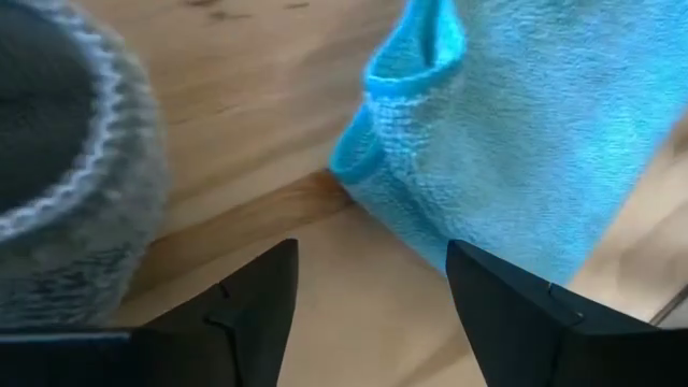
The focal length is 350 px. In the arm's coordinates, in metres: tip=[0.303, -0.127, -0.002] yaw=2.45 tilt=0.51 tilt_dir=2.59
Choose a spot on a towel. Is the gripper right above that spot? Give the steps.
Towel: pixel (527, 92)
Where the gripper would land: (362, 246)
Error right in the picture ≈ 0.069 m
Error up in the picture ≈ 0.049 m
Picture right, in the arm's axes = (cos(yaw), sin(yaw)) = (cos(2.45), sin(2.45)) = (-0.770, 0.638)
Picture up, in the arm's axes = (-sin(yaw), cos(yaw)) = (-0.638, -0.770)
Move = error right * picture right + error up * picture up = 0.069 * (-0.770, 0.638) + 0.049 * (-0.638, -0.770) = (-0.084, 0.006) m
New position = tip + move = (0.303, -0.127) + (-0.084, 0.006) = (0.219, -0.121) m
Distance to move = sqrt((-0.084)^2 + 0.006^2) = 0.084 m
Lined up (within 0.02 m)? 0.084 >= 0.02, so no
